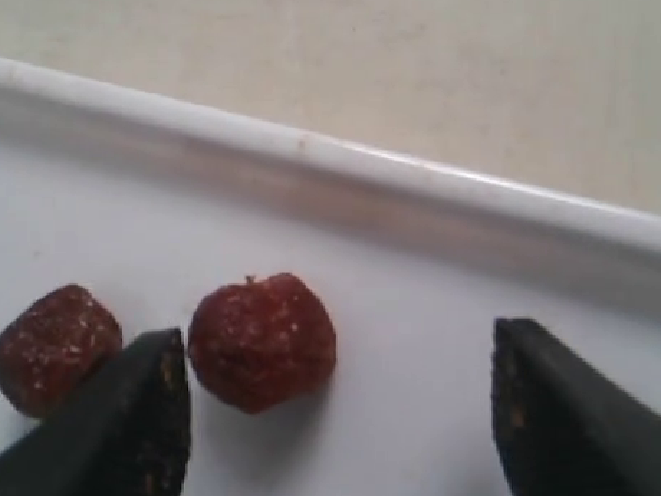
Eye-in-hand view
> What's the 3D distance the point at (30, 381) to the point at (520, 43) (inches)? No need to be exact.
Roughly 5 inches.
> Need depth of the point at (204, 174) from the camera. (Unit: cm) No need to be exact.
16 centimetres or so.
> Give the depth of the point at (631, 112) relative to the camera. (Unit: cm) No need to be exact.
About 14 centimetres from the camera.
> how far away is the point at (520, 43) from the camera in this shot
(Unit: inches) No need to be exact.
It's about 6 inches away.
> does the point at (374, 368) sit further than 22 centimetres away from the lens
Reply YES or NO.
NO
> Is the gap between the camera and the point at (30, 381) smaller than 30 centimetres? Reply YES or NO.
YES
